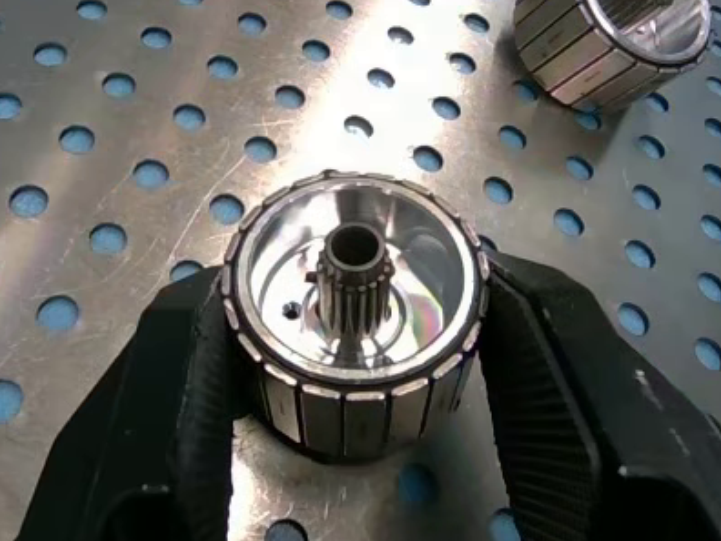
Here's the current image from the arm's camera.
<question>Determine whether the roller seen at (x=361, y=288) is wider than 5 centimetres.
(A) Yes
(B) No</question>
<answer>B</answer>
